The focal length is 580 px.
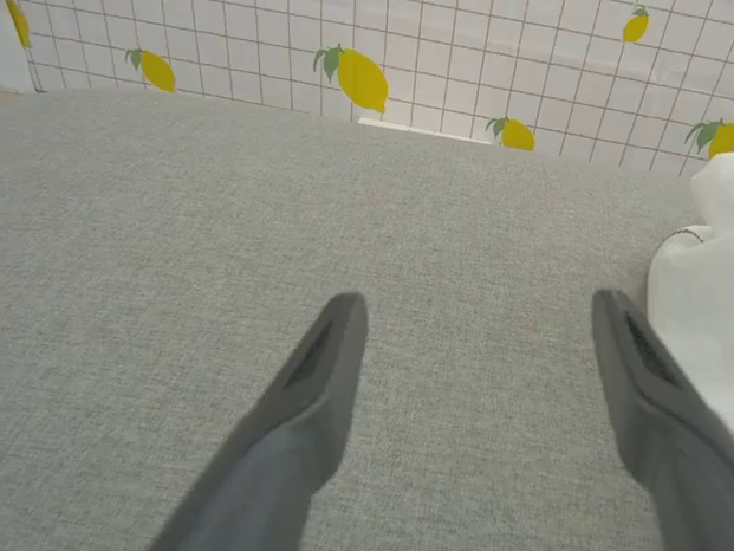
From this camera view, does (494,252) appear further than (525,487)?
Yes

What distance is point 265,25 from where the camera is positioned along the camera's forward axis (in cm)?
91.3

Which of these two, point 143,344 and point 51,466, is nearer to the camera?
point 51,466

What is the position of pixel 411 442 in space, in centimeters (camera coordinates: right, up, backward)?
(1.6, -5.8, -20.1)

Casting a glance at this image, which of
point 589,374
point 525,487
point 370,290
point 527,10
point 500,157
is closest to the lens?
point 525,487

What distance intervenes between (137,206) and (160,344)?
0.105m

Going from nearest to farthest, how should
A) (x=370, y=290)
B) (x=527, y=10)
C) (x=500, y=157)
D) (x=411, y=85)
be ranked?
(x=370, y=290) < (x=500, y=157) < (x=527, y=10) < (x=411, y=85)

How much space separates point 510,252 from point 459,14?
65.4 cm

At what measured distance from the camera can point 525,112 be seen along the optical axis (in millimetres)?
883

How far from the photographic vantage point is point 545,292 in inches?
10.35

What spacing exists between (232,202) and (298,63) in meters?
0.687

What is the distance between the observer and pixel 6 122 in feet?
1.327

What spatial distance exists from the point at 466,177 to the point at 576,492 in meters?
0.221

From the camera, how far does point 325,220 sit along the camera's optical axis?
305 millimetres

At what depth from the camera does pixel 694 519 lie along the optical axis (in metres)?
0.063

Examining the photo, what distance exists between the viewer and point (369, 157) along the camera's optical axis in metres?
0.377

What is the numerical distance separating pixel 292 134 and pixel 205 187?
3.66 inches

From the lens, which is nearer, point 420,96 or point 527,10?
point 527,10

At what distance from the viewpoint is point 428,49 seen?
0.866m

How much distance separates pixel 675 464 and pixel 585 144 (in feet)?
2.955

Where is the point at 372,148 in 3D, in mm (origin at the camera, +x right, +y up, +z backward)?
(5, 86, -393)

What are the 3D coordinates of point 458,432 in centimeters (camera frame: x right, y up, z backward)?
(3.2, -5.6, -20.3)

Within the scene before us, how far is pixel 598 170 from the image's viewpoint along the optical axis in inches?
15.44
